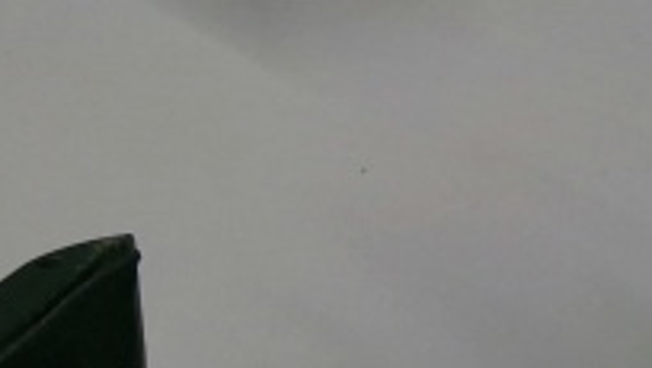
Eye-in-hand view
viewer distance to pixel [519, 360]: 0.173 m
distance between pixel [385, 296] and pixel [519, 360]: 0.042 m
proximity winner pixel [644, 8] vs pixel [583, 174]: Pixel [583, 174]
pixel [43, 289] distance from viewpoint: 0.076 m
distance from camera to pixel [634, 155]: 0.213 m
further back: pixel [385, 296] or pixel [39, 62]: Pixel [39, 62]
